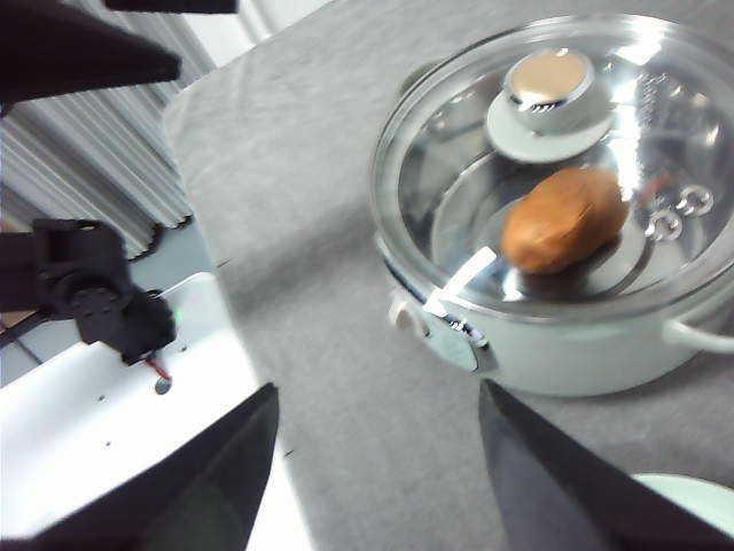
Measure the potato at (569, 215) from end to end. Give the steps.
Actual size ≈ 8.5 cm
Edge pixels: (505, 255), (617, 186)
Size in the image = √((617 − 505)² + (255 − 186)²) = 132 px
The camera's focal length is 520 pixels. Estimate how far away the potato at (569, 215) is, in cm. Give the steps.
Distance = focal length × actual size ÷ size in the image = 520 × 8.5 ÷ 132 = 33.5 cm
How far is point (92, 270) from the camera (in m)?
0.410
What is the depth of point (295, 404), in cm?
44.0
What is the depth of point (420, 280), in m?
0.310
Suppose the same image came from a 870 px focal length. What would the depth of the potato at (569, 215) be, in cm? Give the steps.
Distance = focal length × actual size ÷ size in the image = 870 × 8.5 ÷ 132 = 56.0 cm
